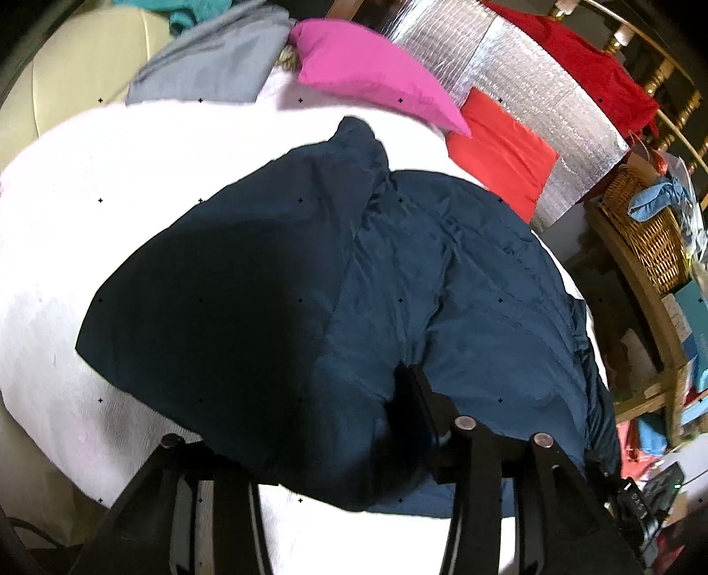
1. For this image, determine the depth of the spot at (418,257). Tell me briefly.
Looks like 6.7 inches.
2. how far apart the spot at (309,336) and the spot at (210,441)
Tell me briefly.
Looks like 2.1 inches.
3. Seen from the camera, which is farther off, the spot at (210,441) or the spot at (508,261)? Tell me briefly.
the spot at (508,261)
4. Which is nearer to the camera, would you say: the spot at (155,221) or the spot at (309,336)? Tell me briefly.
That would be the spot at (309,336).
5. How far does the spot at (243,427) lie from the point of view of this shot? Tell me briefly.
It's 2.9 inches away.
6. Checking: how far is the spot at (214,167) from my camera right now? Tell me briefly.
8.9 inches or so.
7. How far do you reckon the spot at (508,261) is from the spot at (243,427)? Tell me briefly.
About 9.3 inches apart.
